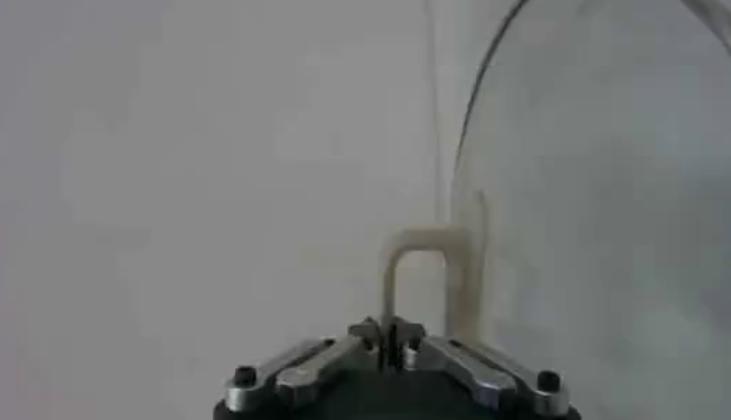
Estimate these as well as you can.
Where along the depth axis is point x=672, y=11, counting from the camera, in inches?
~8.0 in.
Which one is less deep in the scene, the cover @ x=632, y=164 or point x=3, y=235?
The cover @ x=632, y=164.
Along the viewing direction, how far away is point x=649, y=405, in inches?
~9.4 in.
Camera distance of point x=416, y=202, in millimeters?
~591 mm.
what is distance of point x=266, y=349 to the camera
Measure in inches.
~23.7 in.
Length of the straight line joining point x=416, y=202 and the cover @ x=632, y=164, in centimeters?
~36.1 cm.
